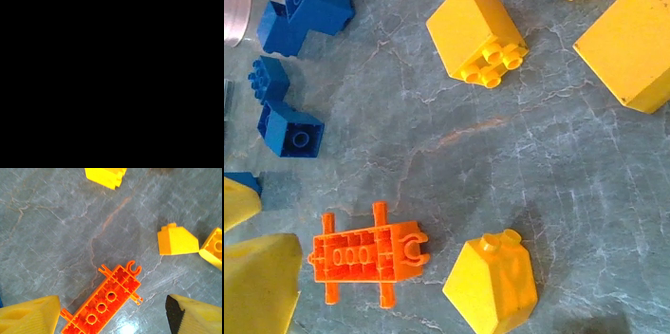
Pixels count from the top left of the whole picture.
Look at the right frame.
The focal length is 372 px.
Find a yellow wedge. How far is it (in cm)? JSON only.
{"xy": [492, 282], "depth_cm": 15.6}
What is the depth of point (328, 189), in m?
0.31
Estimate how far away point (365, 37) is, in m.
0.30
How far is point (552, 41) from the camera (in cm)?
18.5
